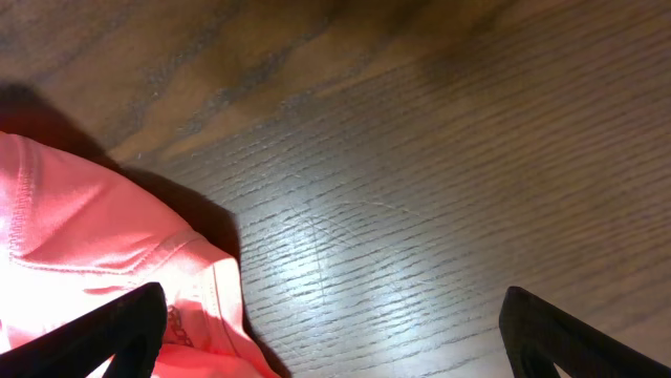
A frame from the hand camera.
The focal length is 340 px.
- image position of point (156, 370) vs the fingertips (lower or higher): lower
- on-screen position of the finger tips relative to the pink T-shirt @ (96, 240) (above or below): below
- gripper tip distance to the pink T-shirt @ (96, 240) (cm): 10.5
